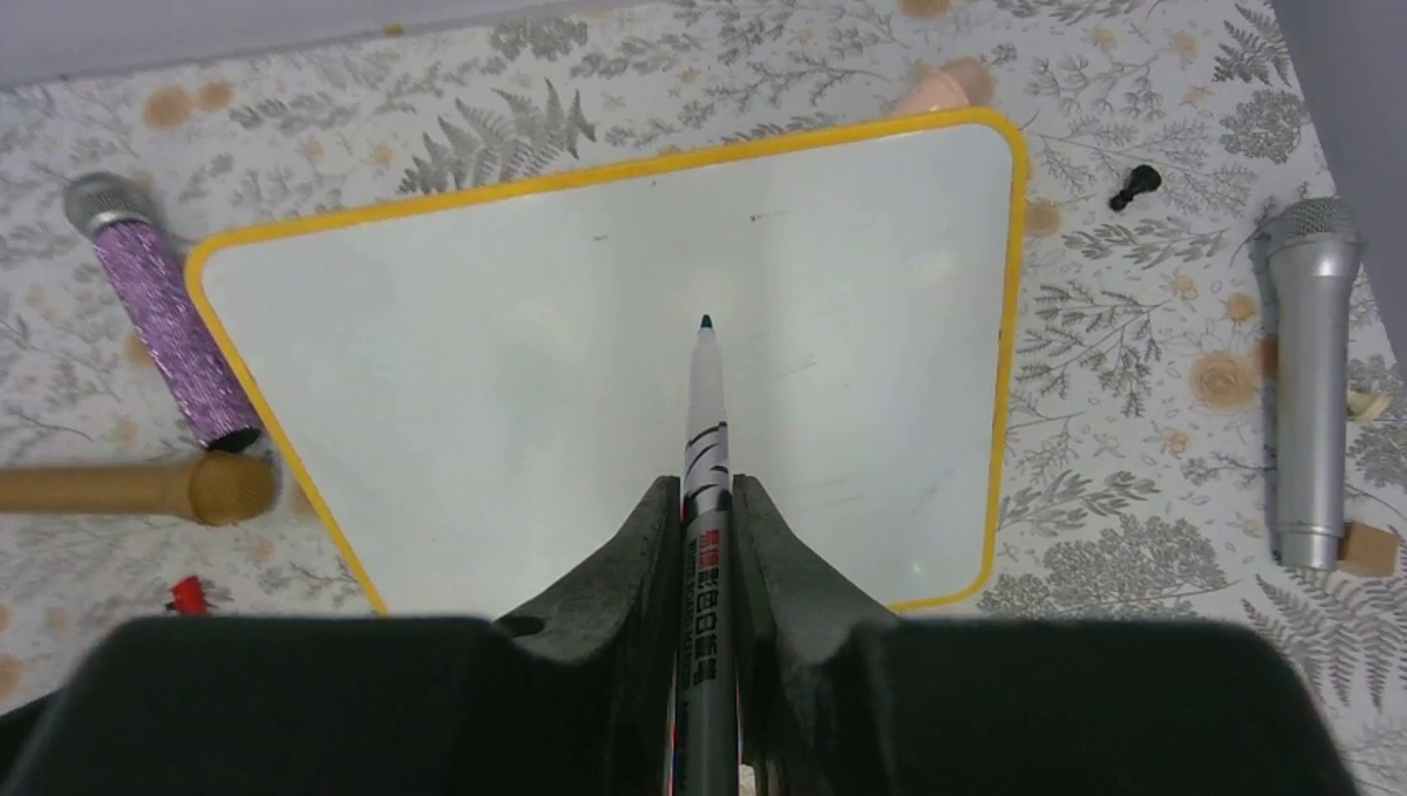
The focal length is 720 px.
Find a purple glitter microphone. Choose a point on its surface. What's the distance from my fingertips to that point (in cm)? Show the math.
Where the fingertips would meet: pixel (706, 494), depth ≈ 14.9 cm
Purple glitter microphone: pixel (110, 208), depth ≈ 50.8 cm
Ahead = object depth − fingertip depth = 50.8 − 14.9 = 35.9 cm
Right of the fingertips ≈ -42.9 cm
Down from the fingertips ≈ -16.0 cm
Straight-line distance = √(ahead² + right² + down²) = √(35.9² + (-42.9)² + (-16.0)²) = 58.2 cm
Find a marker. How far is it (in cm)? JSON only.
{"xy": [705, 687], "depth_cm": 10.2}
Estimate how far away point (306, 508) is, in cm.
48.8
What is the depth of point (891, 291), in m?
0.312
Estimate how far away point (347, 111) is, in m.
0.563
